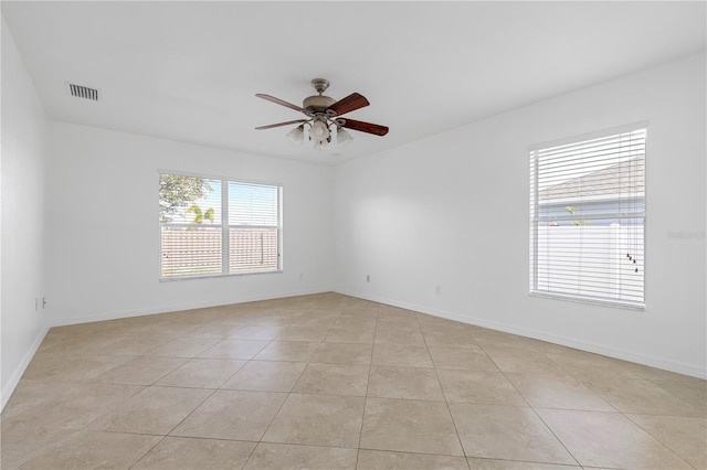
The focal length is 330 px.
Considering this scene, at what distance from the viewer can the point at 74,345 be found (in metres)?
3.42

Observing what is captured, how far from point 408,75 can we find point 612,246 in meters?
2.55

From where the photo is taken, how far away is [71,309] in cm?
425

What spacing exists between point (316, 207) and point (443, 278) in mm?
3041

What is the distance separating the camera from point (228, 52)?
2.60 metres

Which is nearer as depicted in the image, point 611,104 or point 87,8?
point 87,8

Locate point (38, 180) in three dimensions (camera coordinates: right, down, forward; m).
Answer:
(-3.48, -0.60, 3.62)

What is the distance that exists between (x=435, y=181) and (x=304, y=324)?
2.71m

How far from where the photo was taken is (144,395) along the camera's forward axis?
236cm

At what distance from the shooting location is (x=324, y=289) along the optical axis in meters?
6.67

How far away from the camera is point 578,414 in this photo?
2102 mm

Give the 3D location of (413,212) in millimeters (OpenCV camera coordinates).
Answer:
(932, -350, 5074)

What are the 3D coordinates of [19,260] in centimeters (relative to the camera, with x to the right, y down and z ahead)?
(-278, 22, 273)

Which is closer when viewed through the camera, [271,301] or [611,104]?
[611,104]

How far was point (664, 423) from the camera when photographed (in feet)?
6.57

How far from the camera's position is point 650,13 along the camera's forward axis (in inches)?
85.7

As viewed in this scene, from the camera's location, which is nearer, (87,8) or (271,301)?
(87,8)

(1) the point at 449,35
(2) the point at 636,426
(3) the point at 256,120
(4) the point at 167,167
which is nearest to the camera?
(2) the point at 636,426

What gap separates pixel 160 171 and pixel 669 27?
227 inches

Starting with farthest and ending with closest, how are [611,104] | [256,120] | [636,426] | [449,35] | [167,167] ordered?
[167,167] > [256,120] > [611,104] > [449,35] > [636,426]

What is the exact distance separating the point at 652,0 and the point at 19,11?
13.4ft

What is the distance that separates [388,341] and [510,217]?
2045 millimetres

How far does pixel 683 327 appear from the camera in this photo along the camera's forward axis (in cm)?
272
